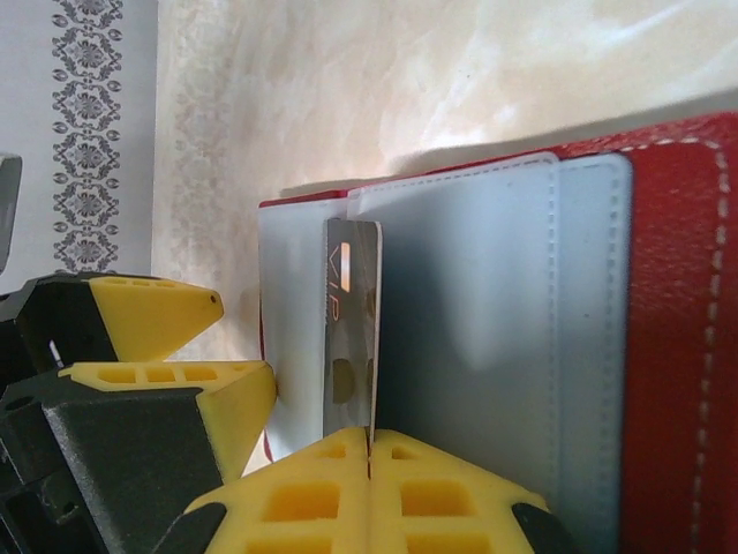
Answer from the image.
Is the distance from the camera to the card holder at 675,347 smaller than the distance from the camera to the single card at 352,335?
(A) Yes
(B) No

(A)

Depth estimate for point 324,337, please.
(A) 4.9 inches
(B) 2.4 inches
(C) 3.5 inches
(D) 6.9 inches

(A)

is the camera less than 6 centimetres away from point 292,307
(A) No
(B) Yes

(A)

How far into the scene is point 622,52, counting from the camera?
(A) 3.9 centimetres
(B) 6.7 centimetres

(B)

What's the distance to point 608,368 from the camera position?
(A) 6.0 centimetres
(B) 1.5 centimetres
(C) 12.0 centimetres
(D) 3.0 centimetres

(A)

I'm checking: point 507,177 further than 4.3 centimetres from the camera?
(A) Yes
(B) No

(A)

